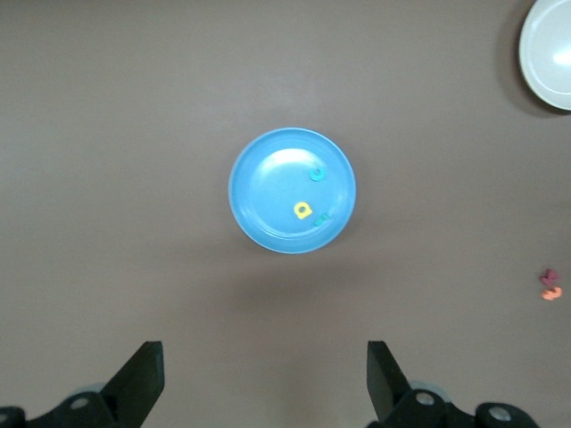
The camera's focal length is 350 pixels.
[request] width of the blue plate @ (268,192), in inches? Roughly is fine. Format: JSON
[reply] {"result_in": 8}
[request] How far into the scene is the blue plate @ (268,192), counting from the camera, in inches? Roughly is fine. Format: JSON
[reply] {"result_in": 22}
